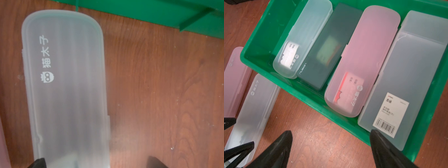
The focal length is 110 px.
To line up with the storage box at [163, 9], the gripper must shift right.
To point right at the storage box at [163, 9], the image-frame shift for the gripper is up.
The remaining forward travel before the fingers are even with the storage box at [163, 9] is 7.2 cm.
